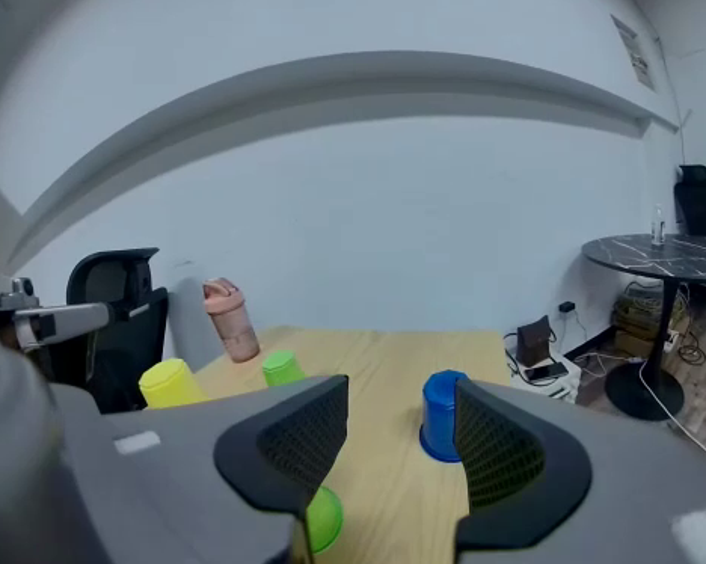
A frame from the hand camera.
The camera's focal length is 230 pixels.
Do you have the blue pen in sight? No.
